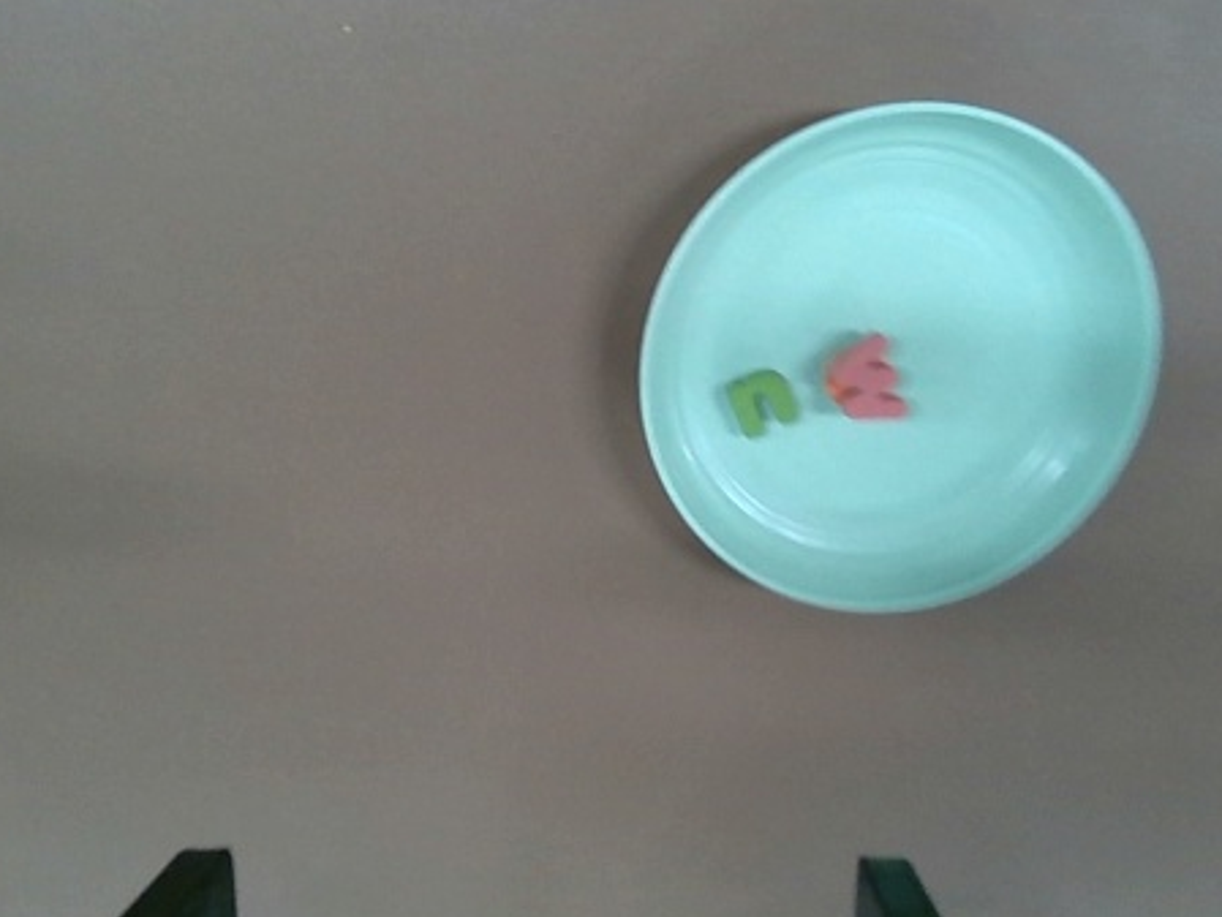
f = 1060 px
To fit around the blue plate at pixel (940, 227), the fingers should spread 197 millimeters.
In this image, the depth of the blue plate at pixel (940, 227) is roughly 400 millimeters.
